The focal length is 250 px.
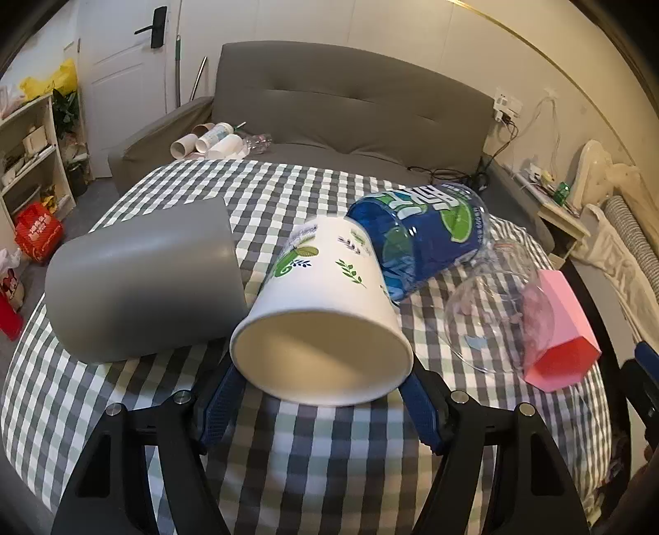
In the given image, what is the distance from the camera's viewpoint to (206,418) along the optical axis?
0.066 metres

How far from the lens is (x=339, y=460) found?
0.099 meters

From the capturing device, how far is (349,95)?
0.770 meters

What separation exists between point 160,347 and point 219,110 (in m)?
1.090

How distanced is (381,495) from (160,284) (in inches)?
5.35

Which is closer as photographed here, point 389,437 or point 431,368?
point 389,437

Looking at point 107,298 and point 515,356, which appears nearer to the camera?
point 107,298

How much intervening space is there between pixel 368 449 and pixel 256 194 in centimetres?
23.2

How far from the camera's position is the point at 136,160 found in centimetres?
54.6

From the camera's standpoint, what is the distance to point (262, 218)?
211 mm

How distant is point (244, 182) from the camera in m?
0.249

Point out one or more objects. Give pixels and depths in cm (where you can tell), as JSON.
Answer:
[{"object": "grey cup", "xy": [140, 284], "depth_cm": 7.8}, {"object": "clear glass cup", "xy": [490, 325]}, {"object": "checked table", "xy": [288, 461], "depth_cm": 9.6}, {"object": "blue printed cup", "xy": [420, 243], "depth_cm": 12.8}]

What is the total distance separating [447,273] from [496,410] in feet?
0.499

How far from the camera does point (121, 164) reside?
1.634 feet

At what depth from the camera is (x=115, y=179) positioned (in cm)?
52.9

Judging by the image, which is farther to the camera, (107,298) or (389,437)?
(389,437)

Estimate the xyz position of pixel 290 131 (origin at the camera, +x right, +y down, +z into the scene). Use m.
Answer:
(-0.117, -0.593, 0.868)

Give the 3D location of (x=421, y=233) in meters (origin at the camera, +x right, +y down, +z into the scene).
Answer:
(0.055, -0.026, 0.128)
